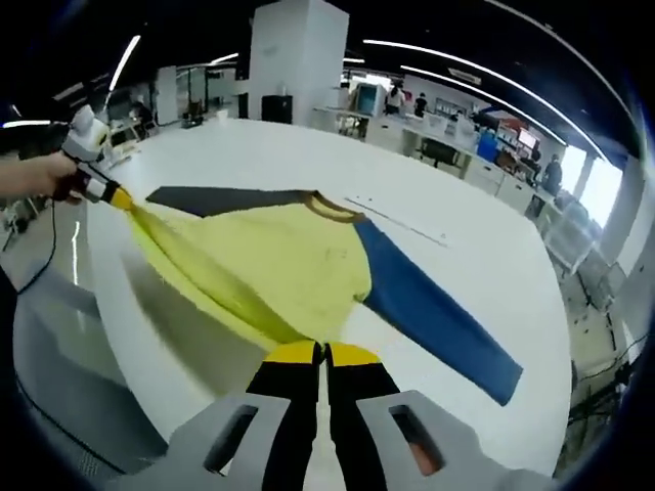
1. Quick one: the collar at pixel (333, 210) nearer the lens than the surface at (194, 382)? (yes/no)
no
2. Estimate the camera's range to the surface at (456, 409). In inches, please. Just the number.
6.9
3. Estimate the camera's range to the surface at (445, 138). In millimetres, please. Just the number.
1801
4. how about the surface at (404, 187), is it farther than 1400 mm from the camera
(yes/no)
no
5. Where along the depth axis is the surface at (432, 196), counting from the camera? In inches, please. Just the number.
23.9
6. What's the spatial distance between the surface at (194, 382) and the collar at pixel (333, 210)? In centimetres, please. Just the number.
40.8
